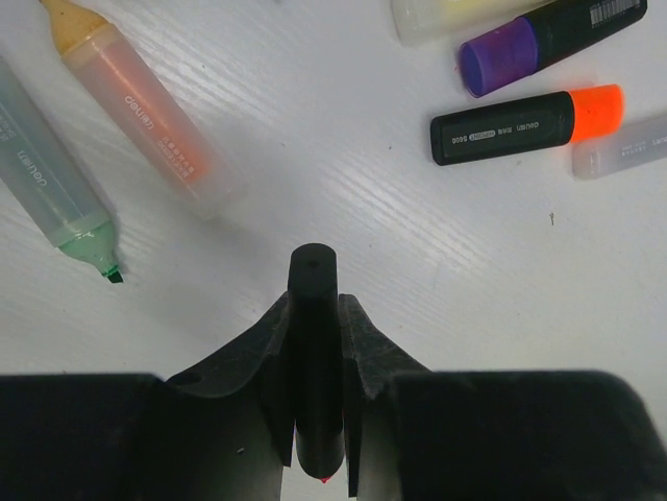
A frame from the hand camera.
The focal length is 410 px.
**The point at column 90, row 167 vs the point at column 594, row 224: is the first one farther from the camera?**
No.

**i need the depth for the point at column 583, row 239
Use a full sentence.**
The photo places the point at column 583, row 239 at a depth of 244 mm.

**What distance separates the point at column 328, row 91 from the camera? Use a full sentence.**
The camera is separated from the point at column 328, row 91 by 181 mm.

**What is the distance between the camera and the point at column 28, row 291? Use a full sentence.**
The scene depth at the point at column 28, row 291 is 169 mm.

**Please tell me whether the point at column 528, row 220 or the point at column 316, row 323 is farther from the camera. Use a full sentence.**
Checking the point at column 528, row 220 against the point at column 316, row 323, the farther from the camera turns out to be the point at column 528, row 220.

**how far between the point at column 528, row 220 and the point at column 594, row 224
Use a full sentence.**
Taking depth into account, the point at column 528, row 220 and the point at column 594, row 224 are 49 mm apart.

